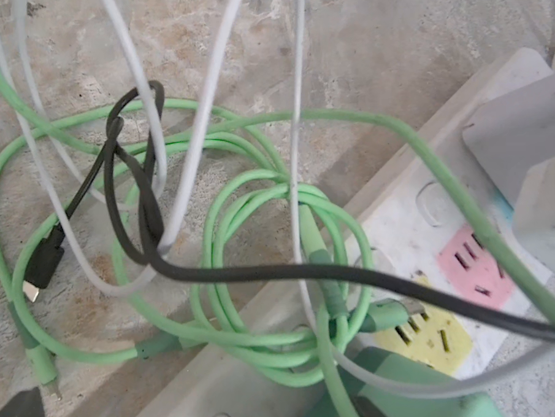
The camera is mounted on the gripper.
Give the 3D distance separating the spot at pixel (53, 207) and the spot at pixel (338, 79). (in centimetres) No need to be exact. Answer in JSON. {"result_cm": 15}
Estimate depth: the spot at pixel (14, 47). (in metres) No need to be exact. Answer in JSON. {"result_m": 0.16}
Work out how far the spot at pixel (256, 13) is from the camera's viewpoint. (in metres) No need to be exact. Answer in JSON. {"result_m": 0.21}
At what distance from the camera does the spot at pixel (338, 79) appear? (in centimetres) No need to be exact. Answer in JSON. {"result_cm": 22}
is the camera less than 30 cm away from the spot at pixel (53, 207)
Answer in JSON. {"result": true}
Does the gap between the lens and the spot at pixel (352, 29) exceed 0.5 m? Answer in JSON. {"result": false}
